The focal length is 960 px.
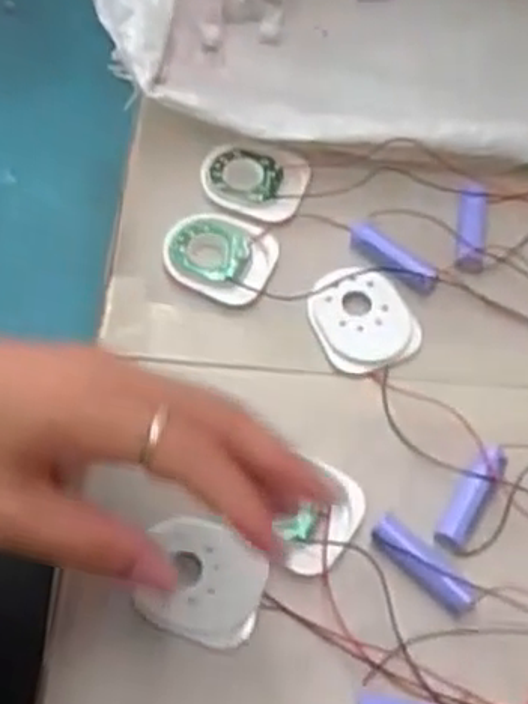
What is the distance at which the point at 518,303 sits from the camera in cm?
49.4

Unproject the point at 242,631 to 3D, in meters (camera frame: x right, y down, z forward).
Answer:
(-0.009, 0.115, 0.410)

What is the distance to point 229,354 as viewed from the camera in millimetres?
478

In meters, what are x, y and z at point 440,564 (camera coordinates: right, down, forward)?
(0.074, 0.089, 0.420)

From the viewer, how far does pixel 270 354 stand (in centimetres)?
47.8

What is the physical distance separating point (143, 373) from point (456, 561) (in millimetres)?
173

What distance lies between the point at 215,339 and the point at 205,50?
8.24 inches

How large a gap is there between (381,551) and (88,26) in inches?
68.93

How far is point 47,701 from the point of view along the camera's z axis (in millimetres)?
398

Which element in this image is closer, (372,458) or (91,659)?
(91,659)

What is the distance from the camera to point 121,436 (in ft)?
1.063

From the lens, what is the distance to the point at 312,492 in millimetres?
358

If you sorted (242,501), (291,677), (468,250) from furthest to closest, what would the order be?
1. (468,250)
2. (291,677)
3. (242,501)

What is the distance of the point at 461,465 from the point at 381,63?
0.279m

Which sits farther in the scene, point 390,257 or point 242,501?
point 390,257

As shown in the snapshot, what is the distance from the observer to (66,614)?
40.8 cm

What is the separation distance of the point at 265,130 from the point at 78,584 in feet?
0.818

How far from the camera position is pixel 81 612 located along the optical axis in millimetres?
408

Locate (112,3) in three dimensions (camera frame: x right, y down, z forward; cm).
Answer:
(-8.3, -18.9, 50.3)

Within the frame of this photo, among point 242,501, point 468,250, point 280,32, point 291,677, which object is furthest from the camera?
point 280,32

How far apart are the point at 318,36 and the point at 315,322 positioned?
216 mm

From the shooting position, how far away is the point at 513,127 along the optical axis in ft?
1.634

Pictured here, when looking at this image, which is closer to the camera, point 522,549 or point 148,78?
point 522,549
